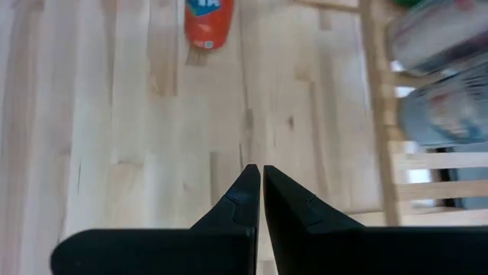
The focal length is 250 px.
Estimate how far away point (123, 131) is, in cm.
33.0
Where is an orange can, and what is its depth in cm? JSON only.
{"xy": [207, 12], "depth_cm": 31.1}
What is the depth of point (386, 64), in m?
0.236
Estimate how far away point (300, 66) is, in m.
0.405
